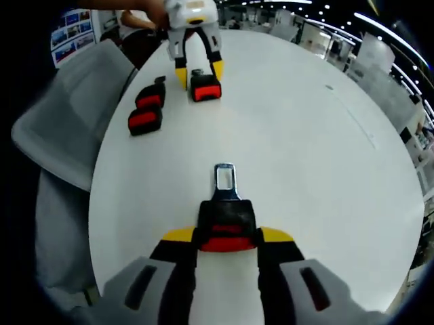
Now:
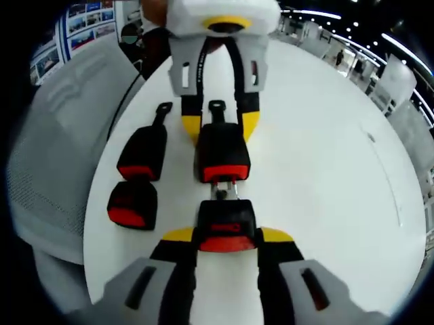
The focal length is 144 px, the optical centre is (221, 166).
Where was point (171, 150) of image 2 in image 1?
[169, 94]
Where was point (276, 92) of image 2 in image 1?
[240, 61]
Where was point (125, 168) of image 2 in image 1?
[141, 99]
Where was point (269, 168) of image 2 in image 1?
[234, 93]
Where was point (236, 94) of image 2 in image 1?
[206, 55]
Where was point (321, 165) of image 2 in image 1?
[274, 92]
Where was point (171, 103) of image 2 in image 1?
[164, 76]
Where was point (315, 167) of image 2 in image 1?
[269, 93]
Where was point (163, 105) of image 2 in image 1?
[159, 78]
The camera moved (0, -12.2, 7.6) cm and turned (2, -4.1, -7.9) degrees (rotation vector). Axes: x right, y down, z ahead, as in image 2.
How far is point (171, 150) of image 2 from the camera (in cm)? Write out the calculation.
Match in image 1: (169, 94)
Lens distortion: too large to triangulate
Depth by eye ≈ 17.7 cm
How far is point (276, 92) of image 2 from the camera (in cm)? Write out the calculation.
Match in image 1: (240, 61)
Lens distortion: too large to triangulate
Depth by eye ≈ 26.9 cm
